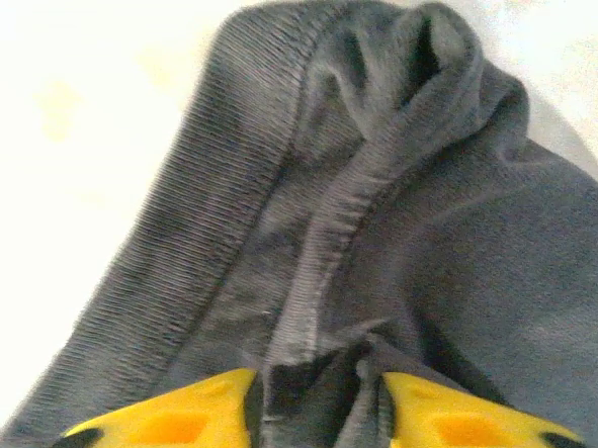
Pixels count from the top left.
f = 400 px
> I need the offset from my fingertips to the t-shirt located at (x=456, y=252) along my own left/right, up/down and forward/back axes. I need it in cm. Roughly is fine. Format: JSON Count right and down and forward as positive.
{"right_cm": 3, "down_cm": -3, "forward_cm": 2}
